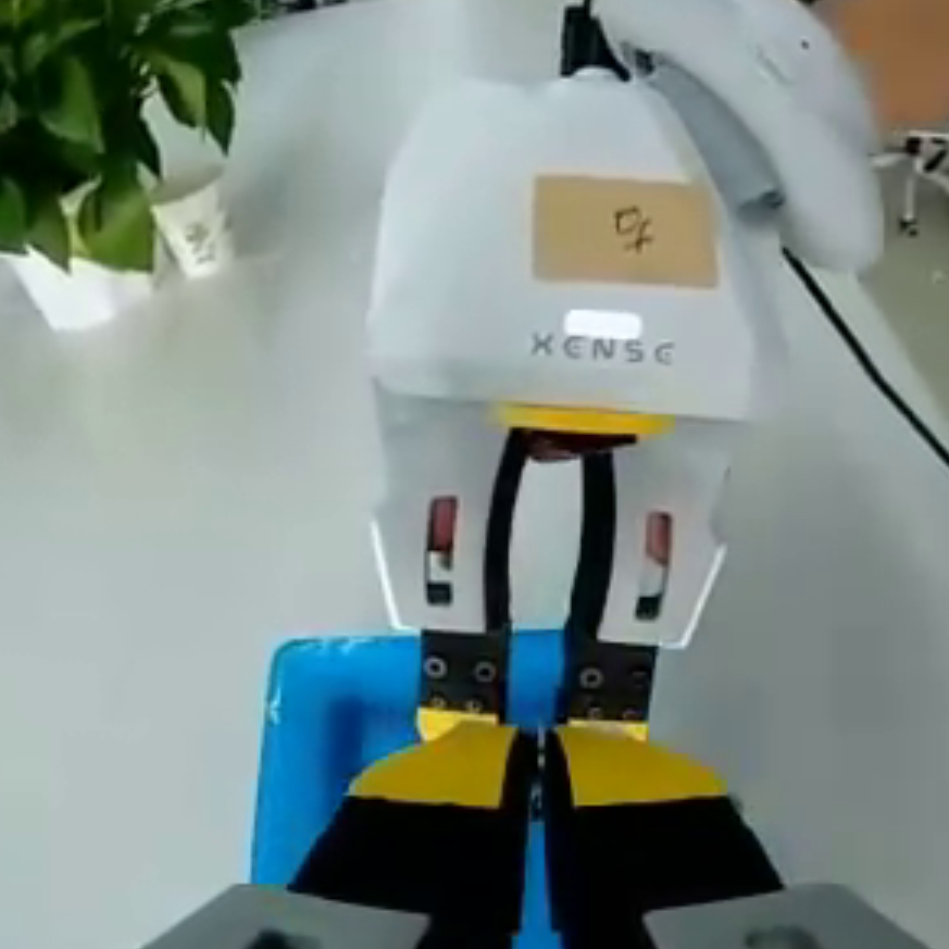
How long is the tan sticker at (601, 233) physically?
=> 2.5 centimetres.
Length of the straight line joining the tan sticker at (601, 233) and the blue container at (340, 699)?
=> 25.0 centimetres.
